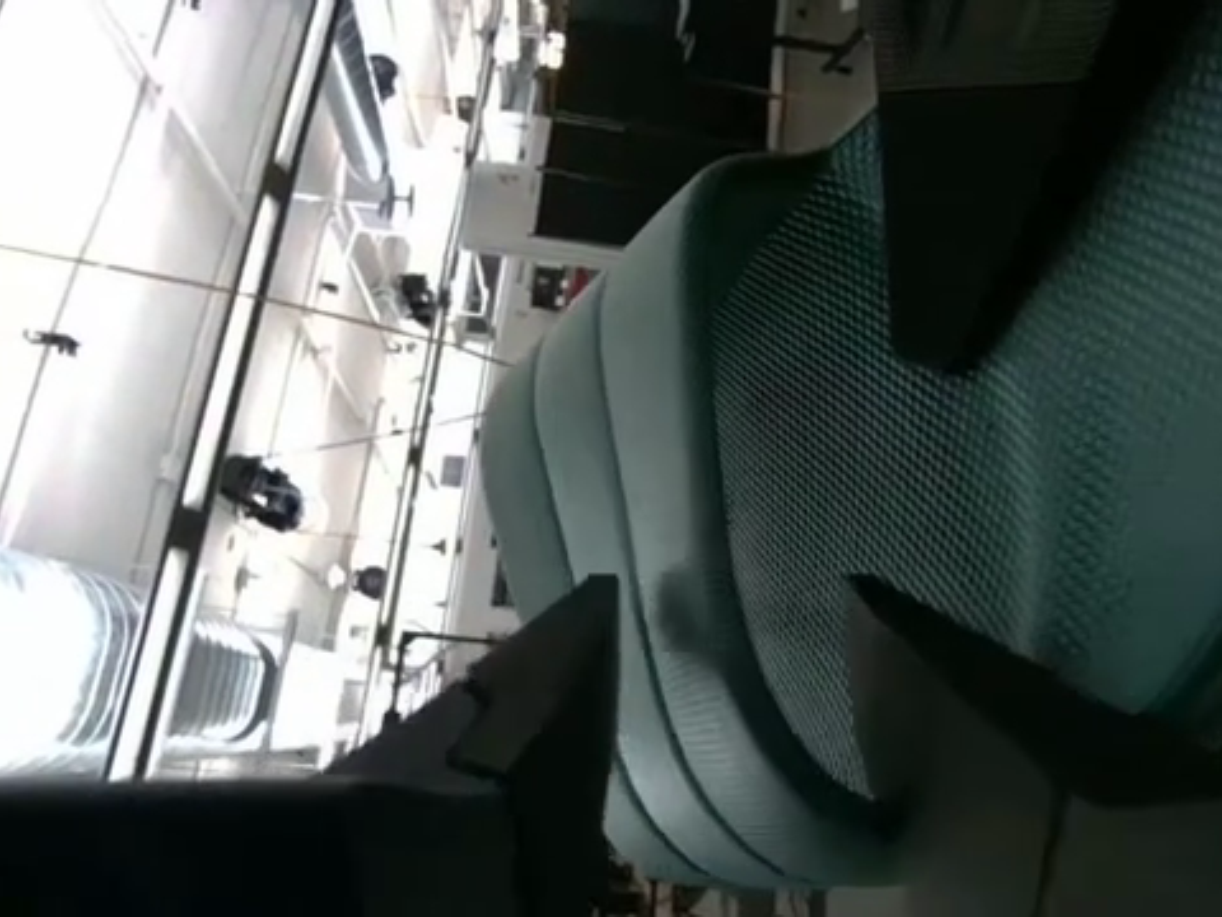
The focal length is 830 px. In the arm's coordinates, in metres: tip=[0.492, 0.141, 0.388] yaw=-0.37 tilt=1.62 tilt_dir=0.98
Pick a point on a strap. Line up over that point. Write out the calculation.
Strap: at (981, 225)
Where the gripper would land: (732, 609)
Gap right in the image ≈ 0.052 m
Gap up in the image ≈ -0.011 m (as if seen from straight overhead; perspective puts the point's pixel above the landing spot)
Image right, in the arm's axes = (cos(yaw), sin(yaw)) = (cos(-0.37), sin(-0.37)) = (0.932, -0.362)
Image up, in the arm's axes = (-sin(yaw), cos(yaw)) = (0.362, 0.932)
Move = gap right · image right + gap up · image up = 0.052 · (0.932, -0.362) + (-0.011) · (0.362, 0.932) = (0.044, -0.029) m
Target = tip + move = (0.492, 0.141) + (0.044, -0.029) = (0.536, 0.112) m
Distance to move = √(0.044² + (-0.029)²) = 0.053 m
Already lined up (within 0.02 m)? 0.053 ≥ 0.02, so no
